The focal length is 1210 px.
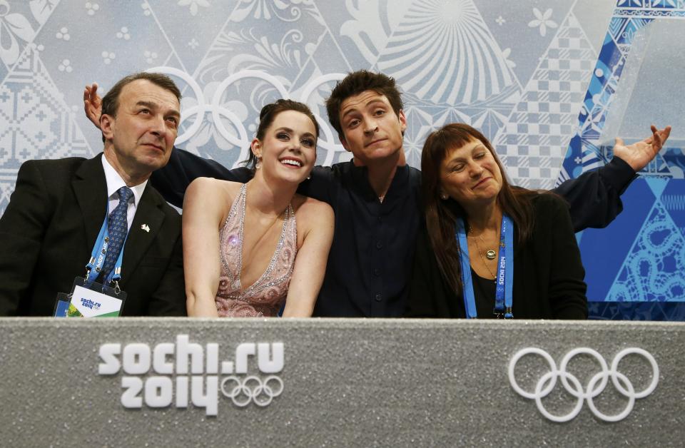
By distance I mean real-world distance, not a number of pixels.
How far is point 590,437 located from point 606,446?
0.03 m

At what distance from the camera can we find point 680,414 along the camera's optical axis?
85.0 inches

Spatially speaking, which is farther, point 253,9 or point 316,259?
point 253,9

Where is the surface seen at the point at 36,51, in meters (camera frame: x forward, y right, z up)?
(5.86, -1.49, 0.84)

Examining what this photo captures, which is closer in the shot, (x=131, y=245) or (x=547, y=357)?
(x=547, y=357)

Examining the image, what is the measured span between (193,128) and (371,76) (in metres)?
1.40

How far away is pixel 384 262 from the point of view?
4512 mm

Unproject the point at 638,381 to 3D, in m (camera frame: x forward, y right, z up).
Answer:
(2.17, 0.53, -0.28)

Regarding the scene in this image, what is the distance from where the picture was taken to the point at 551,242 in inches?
170

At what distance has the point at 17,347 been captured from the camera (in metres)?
2.02

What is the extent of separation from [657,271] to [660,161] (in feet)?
1.90

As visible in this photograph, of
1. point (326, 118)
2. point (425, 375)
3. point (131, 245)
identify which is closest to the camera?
point (425, 375)

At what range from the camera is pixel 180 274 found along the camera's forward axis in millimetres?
4133

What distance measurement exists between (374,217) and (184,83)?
1.70 meters

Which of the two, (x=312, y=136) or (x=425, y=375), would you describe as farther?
(x=312, y=136)

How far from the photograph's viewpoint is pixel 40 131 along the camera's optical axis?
19.0ft

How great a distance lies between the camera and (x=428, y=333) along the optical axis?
2.12m

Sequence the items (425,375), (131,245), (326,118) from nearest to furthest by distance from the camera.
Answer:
(425,375) < (131,245) < (326,118)

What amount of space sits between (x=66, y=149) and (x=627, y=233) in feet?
9.24

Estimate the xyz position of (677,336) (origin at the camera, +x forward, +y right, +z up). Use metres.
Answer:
(2.17, 0.60, -0.20)

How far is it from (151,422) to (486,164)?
8.35ft

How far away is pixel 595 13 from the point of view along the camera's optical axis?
6.30m

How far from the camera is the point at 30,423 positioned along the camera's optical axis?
2018 millimetres
